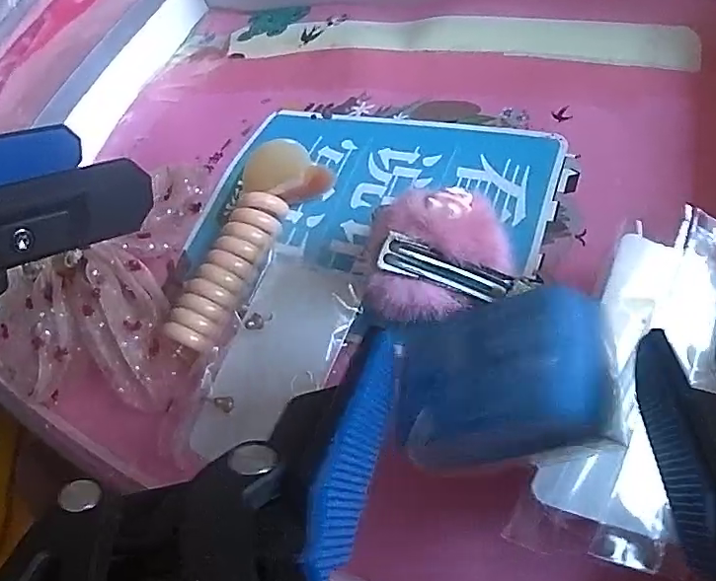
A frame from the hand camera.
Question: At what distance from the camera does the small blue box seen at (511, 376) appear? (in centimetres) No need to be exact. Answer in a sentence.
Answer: The estimated depth of the small blue box seen at (511, 376) from the camera is 11 cm.

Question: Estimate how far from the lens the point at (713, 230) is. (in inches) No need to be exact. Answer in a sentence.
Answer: Looking through the camera, the point at (713, 230) is about 6 in away.

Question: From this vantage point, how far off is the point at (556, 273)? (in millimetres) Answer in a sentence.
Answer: The depth of the point at (556, 273) is 165 mm.

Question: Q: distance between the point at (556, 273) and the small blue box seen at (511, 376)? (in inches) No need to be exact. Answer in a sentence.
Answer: Measured in 3D, the distance from the point at (556, 273) to the small blue box seen at (511, 376) is 3 in.

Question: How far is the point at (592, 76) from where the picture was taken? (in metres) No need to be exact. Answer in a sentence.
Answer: Relative to the camera, the point at (592, 76) sits at a depth of 0.20 m.

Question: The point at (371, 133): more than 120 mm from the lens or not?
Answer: Yes

